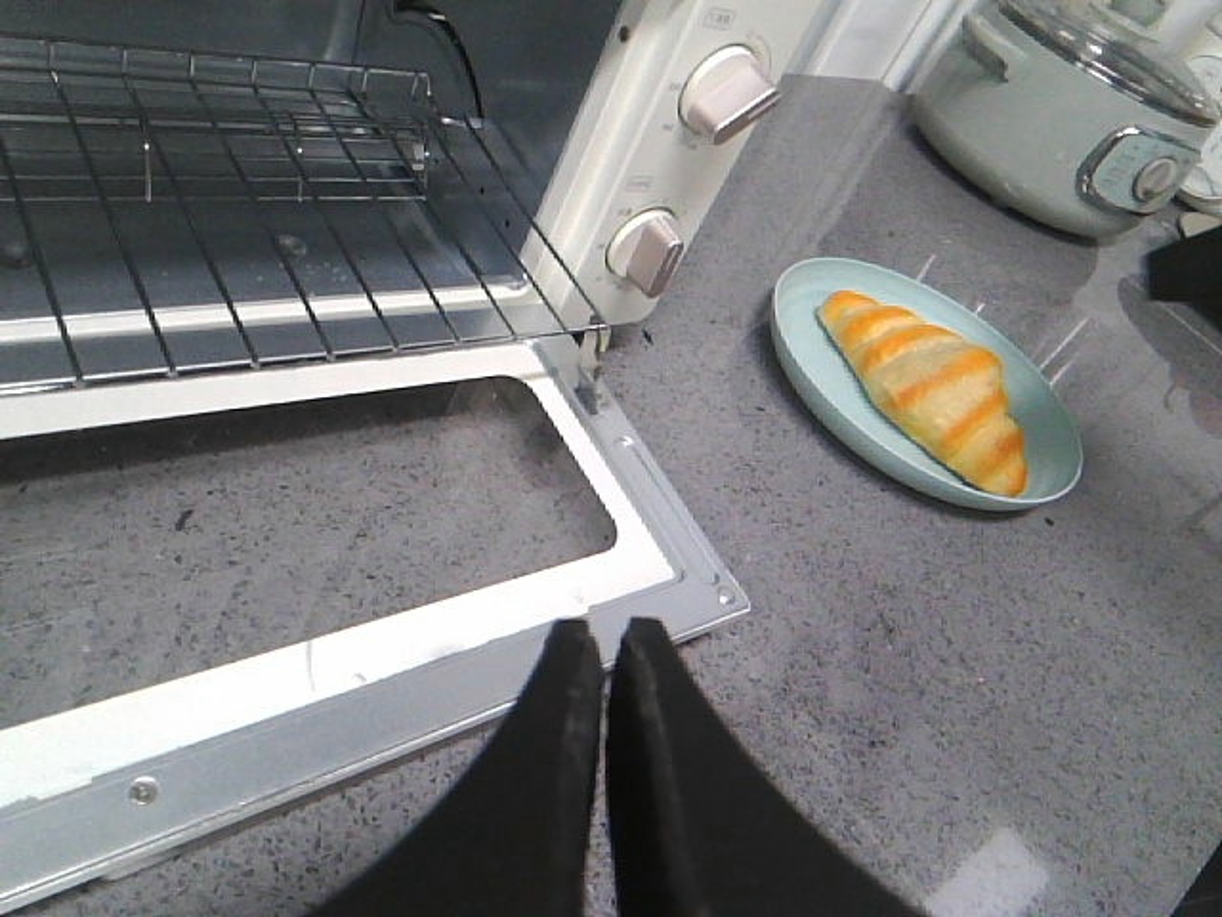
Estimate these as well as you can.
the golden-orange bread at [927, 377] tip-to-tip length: 5.6 inches
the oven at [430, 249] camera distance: 16.9 inches
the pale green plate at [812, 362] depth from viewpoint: 20.7 inches
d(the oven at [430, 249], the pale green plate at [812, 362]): 8.7 inches
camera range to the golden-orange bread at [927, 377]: 20.2 inches
